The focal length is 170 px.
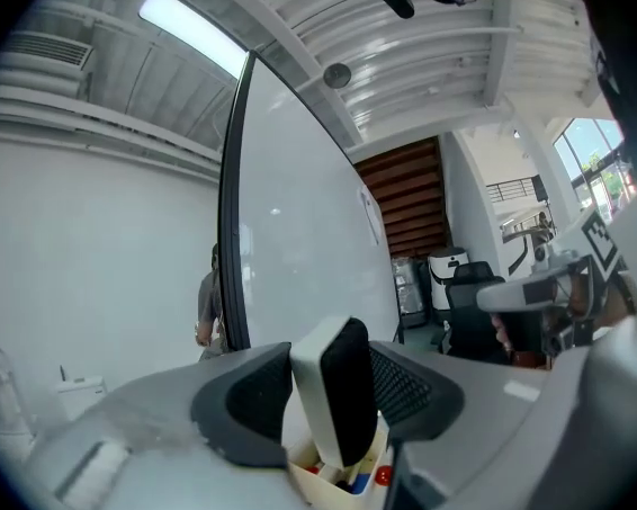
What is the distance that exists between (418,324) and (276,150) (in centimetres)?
278.9

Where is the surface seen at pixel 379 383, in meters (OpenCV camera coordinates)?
(0.033, 0.071, 0.077)

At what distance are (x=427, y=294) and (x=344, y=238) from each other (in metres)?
2.635

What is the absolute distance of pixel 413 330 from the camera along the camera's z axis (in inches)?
85.04

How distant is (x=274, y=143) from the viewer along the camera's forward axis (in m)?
0.255

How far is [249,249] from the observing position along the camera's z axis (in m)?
0.183

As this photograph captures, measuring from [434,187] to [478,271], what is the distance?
1.612m

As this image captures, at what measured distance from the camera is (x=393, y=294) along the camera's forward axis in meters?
1.042

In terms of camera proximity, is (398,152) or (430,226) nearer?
(398,152)

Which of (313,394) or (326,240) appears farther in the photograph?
(326,240)

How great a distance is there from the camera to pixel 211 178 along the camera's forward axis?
63.20 inches

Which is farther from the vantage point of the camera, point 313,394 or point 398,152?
point 398,152

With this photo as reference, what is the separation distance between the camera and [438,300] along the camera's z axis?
1.991m

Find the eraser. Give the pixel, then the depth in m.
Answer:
[339,390], 0.077 m

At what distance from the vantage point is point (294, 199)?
28.3 centimetres

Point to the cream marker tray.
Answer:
[329,483]

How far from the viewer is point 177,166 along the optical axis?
1.288 metres

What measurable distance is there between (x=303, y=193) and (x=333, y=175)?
0.227 meters

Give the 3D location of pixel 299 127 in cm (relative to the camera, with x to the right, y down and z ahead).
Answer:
(-4.6, -30.7, 35.3)
